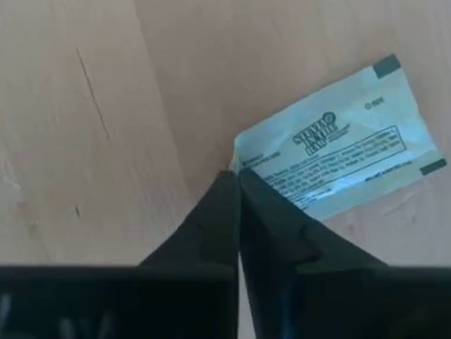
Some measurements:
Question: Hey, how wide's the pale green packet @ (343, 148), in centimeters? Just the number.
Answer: 4.2

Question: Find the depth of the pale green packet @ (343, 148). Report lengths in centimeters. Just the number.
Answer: 9.7

